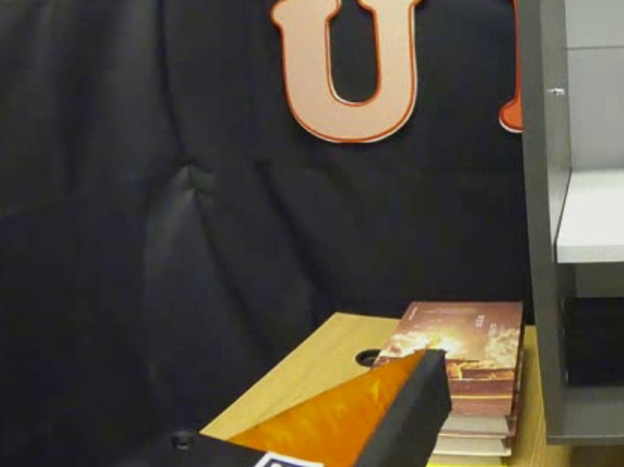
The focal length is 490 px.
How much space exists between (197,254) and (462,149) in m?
0.624

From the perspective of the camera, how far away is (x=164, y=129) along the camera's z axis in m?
0.976

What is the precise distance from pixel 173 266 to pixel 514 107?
0.758m

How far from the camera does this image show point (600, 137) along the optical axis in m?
0.458

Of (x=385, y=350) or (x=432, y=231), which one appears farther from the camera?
(x=432, y=231)

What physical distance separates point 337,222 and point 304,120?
0.218 meters

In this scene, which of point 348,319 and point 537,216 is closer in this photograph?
point 537,216

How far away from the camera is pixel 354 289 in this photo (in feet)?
3.143

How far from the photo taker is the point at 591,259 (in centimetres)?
26.7

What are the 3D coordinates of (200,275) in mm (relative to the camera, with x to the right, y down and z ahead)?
(-253, 110, 1038)

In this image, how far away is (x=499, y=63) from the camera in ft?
2.055

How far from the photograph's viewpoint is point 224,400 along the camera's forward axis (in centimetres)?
104.4

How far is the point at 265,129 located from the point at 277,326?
0.492m

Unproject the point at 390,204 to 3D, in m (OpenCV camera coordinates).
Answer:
(0.138, -0.057, 0.829)

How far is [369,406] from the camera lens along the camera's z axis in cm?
13.1

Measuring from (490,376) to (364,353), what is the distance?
342 millimetres

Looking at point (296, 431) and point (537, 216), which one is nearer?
point (296, 431)

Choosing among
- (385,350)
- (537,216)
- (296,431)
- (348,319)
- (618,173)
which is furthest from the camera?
(348,319)

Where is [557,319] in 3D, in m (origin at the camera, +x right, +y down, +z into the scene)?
(0.161, 0.073, 0.298)

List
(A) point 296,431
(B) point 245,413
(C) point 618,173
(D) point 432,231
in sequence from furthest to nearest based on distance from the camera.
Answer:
1. (D) point 432,231
2. (B) point 245,413
3. (C) point 618,173
4. (A) point 296,431

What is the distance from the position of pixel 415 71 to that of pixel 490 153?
194mm

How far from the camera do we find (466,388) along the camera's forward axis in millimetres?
472

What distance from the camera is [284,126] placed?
0.901 metres
